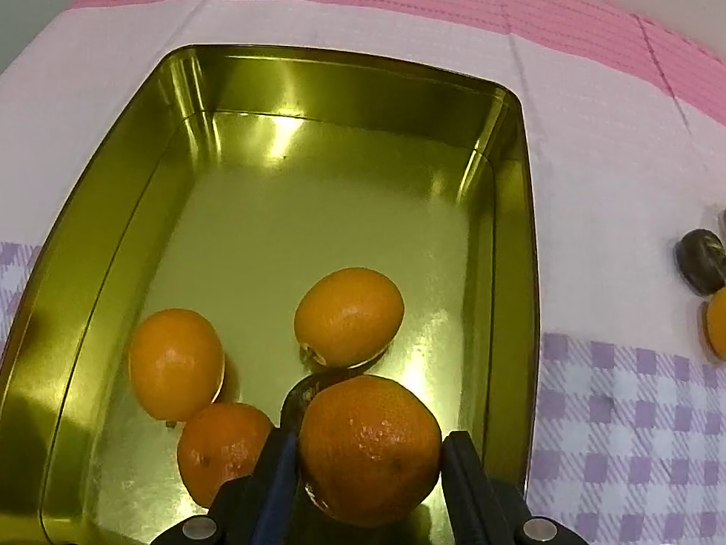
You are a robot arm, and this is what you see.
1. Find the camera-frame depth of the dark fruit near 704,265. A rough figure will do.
I'd say 20 centimeters.
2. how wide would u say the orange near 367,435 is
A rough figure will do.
About 4 centimeters across.
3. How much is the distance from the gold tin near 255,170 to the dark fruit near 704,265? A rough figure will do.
About 25 centimeters, straight-line.
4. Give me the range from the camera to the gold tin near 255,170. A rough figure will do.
Looks like 21 centimeters.
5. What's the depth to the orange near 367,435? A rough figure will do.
It's about 11 centimeters away.
